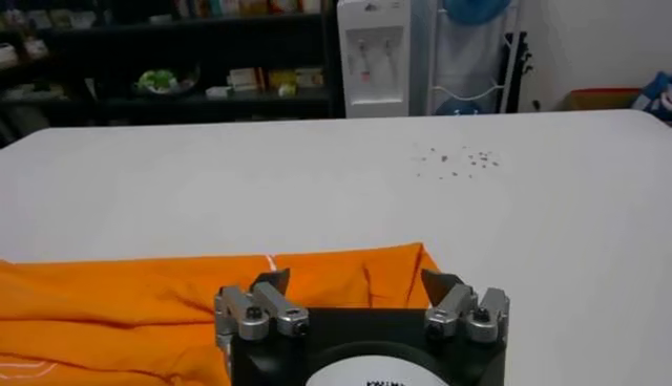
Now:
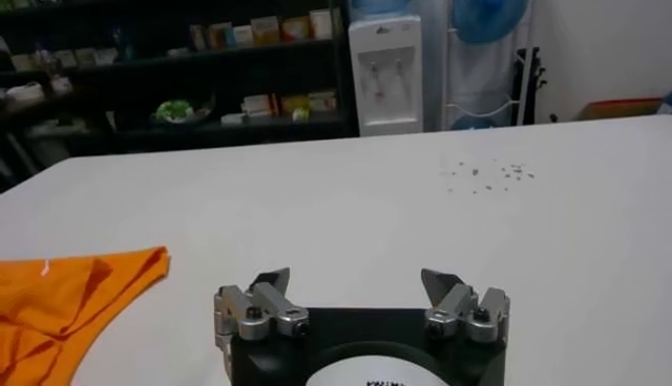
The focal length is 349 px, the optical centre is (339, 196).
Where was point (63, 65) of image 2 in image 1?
[37, 26]
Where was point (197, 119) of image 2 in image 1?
[182, 90]
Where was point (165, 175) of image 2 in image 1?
[144, 150]
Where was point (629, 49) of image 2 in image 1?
[613, 39]
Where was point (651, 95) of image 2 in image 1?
[631, 85]
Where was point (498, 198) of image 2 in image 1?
[462, 185]
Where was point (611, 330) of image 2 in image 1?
[543, 308]
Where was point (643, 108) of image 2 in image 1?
[624, 99]
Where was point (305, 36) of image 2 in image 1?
[293, 9]
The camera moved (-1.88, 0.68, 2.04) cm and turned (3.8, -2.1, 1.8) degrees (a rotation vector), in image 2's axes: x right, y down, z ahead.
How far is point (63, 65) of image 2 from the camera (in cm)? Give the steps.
Match in image 1: (37, 26)
Lens distortion: small
Corrected for the turn = (37, 26) rotated by (-3.8, 2.1, -1.8) degrees = (62, 67)
Shift in y = 67 − 65 = 2 px, too small to triangulate
Depth by eye ≈ 203.9 cm
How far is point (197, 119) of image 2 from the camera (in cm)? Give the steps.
Match in image 1: (182, 90)
Lens distortion: small
Corrected for the turn = (182, 90) rotated by (-3.8, 2.1, -1.8) degrees = (197, 121)
Shift in y = 121 − 119 = 2 px, too small to triangulate
Depth by eye ≈ 190.4 cm
